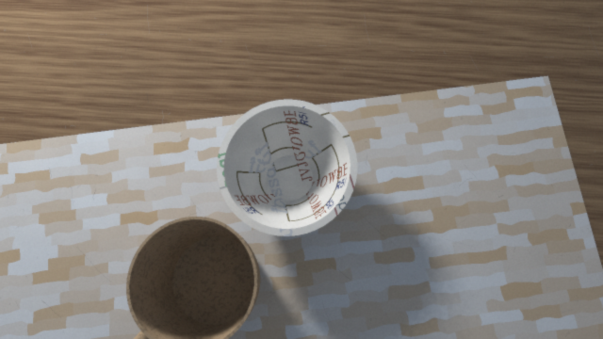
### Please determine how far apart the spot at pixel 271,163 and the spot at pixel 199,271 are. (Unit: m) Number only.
0.099

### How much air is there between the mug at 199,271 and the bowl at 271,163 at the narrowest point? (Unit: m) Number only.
0.008

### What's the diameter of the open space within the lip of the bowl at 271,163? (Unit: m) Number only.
0.088

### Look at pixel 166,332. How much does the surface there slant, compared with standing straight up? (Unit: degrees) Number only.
4

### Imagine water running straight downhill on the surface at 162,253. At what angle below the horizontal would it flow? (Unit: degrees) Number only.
85

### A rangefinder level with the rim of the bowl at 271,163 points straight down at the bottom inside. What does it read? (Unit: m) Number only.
0.041

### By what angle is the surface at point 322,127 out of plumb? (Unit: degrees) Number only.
27

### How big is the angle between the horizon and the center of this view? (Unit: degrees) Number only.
77

